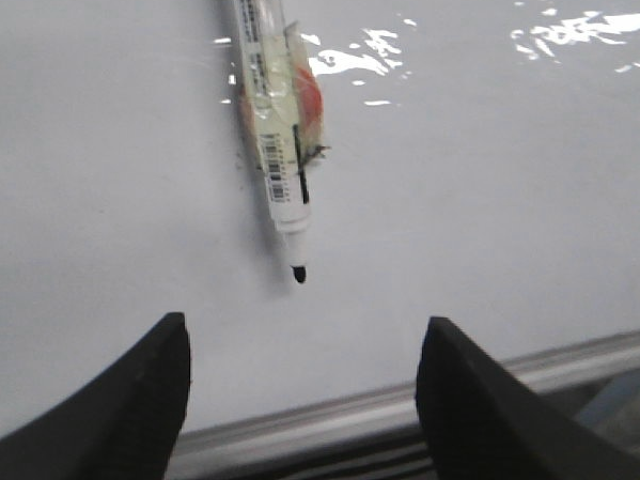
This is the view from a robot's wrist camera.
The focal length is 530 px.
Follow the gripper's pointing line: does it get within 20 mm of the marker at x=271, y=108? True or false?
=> False.
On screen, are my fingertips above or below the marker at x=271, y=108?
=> Below.
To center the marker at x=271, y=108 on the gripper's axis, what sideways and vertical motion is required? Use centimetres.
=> 1.0 cm to the left, 3.9 cm up.
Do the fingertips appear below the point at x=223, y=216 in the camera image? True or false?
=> True.
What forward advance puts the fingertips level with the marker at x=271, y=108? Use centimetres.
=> 7.8 cm.
